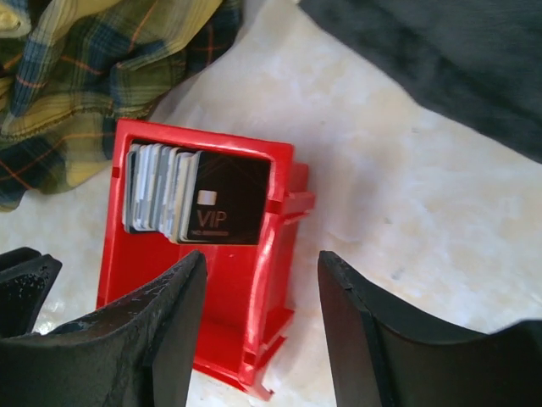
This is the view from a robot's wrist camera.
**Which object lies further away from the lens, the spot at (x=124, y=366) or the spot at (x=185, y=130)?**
spot at (x=185, y=130)

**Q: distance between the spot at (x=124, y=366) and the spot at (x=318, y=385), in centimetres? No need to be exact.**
25

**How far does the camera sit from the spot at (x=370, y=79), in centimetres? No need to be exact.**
25

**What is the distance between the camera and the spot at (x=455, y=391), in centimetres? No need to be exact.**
5

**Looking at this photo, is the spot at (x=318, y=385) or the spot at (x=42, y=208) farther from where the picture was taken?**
spot at (x=42, y=208)

